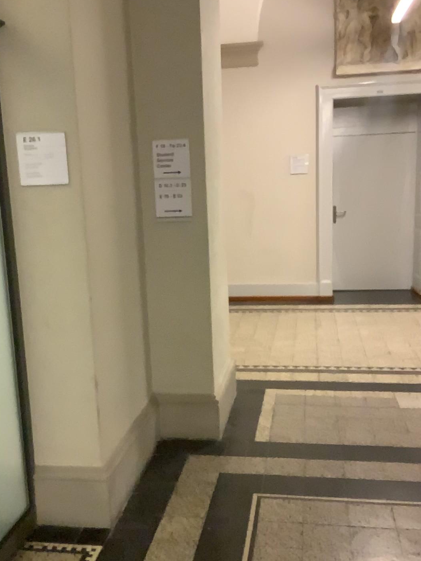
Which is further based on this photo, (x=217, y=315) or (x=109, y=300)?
(x=217, y=315)

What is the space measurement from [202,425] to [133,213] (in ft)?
4.27

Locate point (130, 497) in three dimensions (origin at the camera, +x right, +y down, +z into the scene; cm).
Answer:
(-39, 105, 309)

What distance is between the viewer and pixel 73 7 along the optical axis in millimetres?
2549

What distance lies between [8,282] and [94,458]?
88 centimetres

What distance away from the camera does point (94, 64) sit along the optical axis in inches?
106

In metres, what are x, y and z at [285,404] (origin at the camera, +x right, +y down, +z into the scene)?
(0.50, 0.83, 4.25)

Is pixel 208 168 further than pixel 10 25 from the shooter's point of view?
Yes

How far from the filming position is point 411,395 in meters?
4.34

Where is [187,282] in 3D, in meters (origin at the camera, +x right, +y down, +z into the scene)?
(-0.13, 0.01, 3.72)

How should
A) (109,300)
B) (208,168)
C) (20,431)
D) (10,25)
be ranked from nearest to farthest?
(10,25), (20,431), (109,300), (208,168)

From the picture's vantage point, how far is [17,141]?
265 centimetres

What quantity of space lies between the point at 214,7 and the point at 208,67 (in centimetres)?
43

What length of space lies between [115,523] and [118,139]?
74.6 inches

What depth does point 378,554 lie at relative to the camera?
2.58 meters

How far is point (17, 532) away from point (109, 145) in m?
1.83

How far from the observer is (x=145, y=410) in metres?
3.50

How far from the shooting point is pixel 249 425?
3921mm

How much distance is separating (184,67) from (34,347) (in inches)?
67.2

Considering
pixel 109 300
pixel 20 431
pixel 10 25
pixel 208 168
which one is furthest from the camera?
pixel 208 168

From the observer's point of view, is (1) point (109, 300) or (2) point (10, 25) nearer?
(2) point (10, 25)

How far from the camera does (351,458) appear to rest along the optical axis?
343 cm

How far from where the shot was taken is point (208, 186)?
12.4ft
